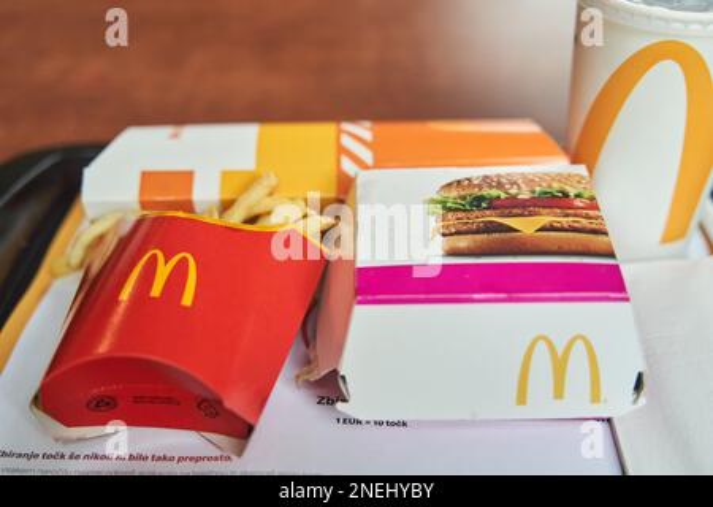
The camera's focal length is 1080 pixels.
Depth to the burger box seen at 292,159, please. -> Roughly 0.497 meters.
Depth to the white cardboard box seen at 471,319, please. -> Roughly 0.391 meters.
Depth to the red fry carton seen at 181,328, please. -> Roughly 0.389 meters.
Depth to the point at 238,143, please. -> Roughly 0.512 meters.
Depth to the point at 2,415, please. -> Roughly 0.420 meters.
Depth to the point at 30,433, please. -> Roughly 0.412 meters.
